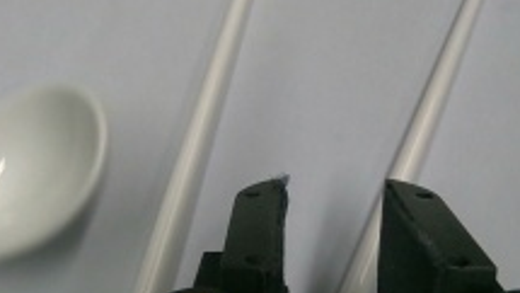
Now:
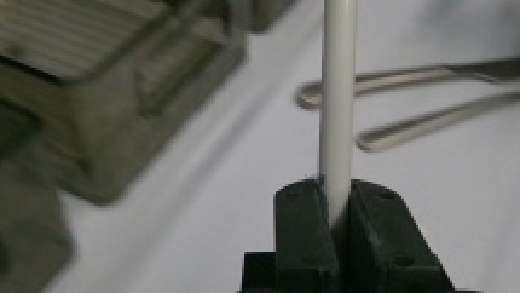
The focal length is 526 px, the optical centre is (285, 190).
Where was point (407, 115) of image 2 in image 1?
out of view
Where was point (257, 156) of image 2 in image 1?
out of view
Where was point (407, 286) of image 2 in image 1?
on the gripper
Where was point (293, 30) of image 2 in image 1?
out of view
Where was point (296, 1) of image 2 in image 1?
out of view
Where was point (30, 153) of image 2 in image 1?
out of view
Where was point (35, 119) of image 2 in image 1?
out of view
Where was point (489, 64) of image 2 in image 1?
out of view
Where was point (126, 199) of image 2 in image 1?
out of view
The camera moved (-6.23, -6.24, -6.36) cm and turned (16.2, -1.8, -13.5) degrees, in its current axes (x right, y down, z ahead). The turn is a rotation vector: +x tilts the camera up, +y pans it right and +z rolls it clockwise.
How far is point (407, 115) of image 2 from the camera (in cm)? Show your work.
Match in image 1: out of view, so can't triangulate
Estimated depth ≈ 32.1 cm
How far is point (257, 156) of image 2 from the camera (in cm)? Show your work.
Match in image 1: out of view, so can't triangulate
Estimated depth ≈ 28.8 cm
